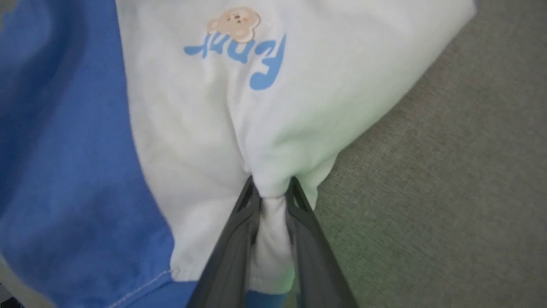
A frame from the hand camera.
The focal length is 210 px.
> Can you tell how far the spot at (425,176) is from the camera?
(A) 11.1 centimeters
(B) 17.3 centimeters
A
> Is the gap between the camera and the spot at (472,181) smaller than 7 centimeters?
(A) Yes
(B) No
B
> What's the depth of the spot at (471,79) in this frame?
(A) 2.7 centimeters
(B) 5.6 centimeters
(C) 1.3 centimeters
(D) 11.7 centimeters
D
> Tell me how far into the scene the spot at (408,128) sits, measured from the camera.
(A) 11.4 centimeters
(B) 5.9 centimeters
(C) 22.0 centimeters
A
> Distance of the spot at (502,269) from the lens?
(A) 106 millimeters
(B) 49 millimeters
A
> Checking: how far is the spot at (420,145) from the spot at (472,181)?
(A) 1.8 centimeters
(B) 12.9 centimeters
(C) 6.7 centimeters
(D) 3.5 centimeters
D
